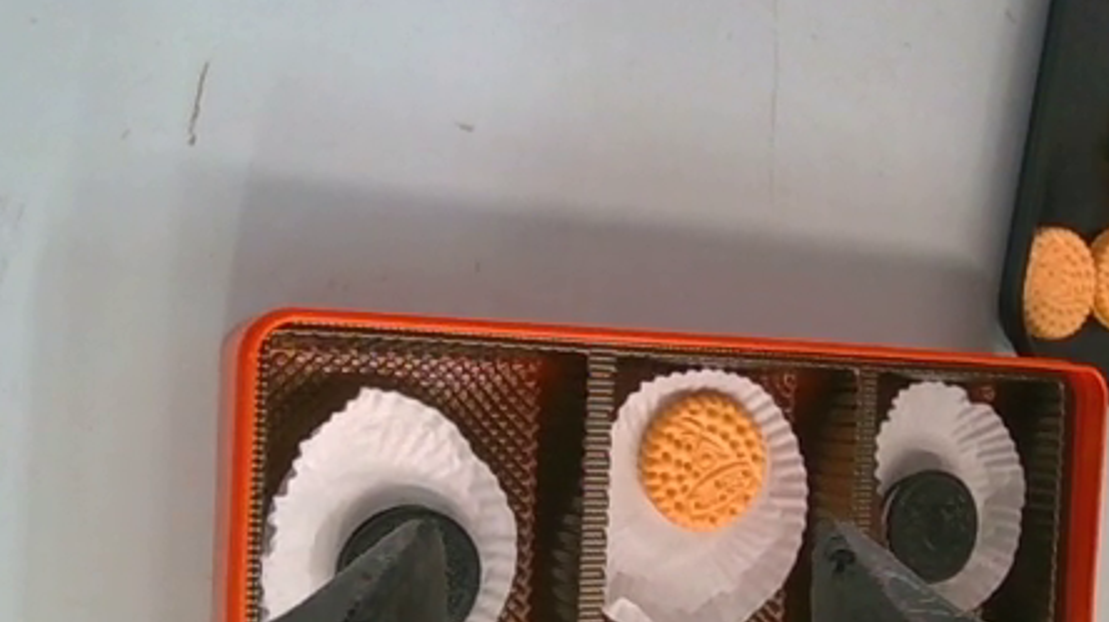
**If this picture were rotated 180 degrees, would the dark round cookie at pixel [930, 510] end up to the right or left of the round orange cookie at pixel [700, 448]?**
Left.

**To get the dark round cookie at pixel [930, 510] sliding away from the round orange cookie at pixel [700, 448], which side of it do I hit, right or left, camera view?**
Left.

